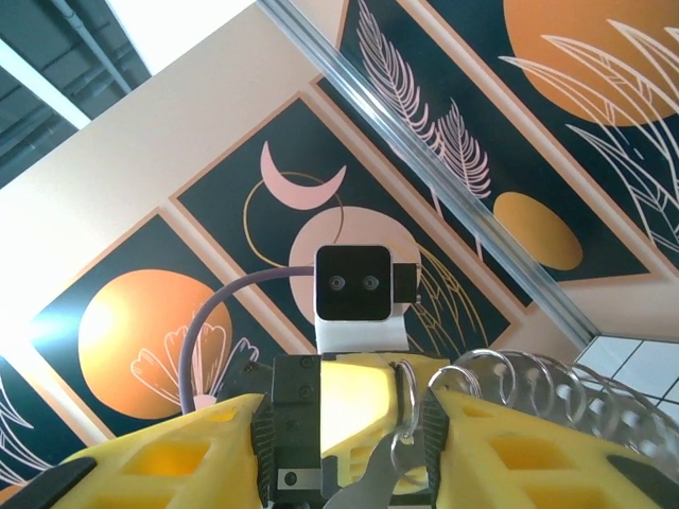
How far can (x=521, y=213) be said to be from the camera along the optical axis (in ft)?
2.38

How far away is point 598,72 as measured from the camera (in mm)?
438

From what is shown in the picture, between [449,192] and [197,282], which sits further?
[449,192]

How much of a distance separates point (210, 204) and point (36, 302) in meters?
0.34

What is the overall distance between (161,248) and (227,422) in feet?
2.44

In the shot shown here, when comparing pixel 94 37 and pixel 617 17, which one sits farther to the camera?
pixel 94 37

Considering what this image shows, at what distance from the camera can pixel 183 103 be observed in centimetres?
78.5

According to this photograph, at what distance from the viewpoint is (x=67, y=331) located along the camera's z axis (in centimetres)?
71.8

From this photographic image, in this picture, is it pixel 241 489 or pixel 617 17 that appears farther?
pixel 617 17

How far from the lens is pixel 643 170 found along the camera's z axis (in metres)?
0.48

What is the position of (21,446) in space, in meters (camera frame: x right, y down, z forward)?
(-0.528, 0.313, 0.691)

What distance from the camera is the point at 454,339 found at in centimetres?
80.2

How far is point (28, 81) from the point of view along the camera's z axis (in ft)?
6.24

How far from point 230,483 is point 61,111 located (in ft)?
8.67

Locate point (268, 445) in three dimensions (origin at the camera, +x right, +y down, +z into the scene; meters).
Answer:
(-0.015, 0.040, 0.090)

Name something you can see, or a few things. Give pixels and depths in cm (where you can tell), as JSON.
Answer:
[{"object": "key", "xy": [371, 490], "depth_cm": 15.6}, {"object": "small ring", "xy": [405, 408]}]

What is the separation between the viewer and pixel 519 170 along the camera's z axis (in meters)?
0.65

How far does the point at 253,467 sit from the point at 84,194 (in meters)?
0.81
